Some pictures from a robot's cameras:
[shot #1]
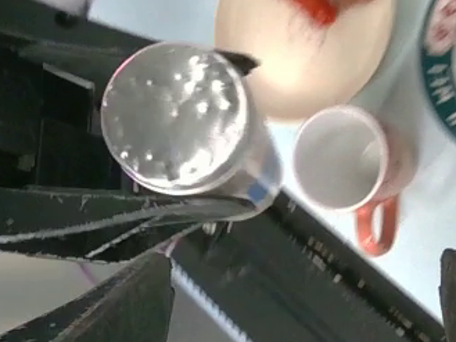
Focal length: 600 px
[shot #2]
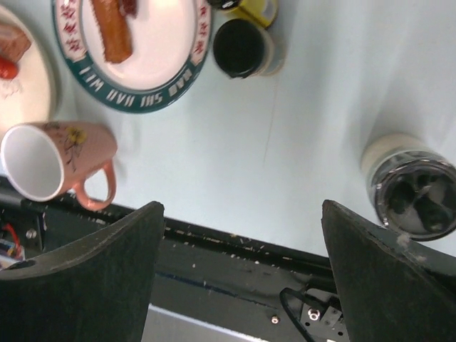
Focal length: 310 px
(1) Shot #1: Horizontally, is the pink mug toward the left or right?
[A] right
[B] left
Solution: [A] right
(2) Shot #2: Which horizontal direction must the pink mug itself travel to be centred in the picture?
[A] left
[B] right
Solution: [B] right
